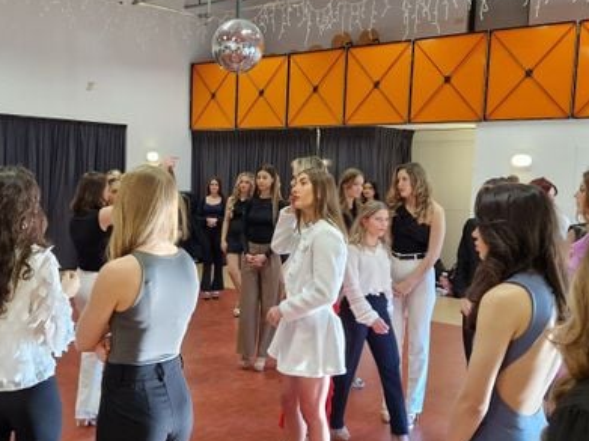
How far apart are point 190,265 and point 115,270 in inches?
10.9

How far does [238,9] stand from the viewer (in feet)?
17.3

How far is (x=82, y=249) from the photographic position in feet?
13.3

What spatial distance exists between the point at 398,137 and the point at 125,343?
9825 millimetres

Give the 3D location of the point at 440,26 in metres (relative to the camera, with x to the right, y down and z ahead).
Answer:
(1.96, -2.65, 10.63)

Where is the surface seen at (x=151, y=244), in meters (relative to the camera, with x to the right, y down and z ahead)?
(-0.43, 0.07, 2.23)

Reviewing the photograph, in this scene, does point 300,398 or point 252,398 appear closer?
point 300,398

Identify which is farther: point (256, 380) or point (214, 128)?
point (214, 128)

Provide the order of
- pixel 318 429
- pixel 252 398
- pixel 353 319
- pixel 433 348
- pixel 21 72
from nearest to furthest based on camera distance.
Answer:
pixel 318 429 → pixel 353 319 → pixel 252 398 → pixel 433 348 → pixel 21 72

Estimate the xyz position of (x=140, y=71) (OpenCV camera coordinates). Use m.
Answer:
(-2.44, -2.36, 11.75)

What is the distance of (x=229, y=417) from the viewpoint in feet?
15.2

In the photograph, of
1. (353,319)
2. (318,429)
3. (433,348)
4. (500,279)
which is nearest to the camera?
(500,279)

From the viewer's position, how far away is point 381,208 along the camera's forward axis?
4223 mm

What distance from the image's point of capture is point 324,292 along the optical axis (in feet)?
10.5

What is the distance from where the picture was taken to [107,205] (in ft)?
13.4

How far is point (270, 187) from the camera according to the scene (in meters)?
6.97

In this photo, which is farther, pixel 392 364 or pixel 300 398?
pixel 392 364

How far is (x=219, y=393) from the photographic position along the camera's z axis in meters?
5.15

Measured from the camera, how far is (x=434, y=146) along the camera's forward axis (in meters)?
11.9

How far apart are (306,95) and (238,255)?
14.8 feet

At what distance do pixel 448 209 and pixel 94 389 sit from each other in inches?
340

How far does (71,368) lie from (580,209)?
3775 millimetres

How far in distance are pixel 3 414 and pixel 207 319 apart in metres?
5.64
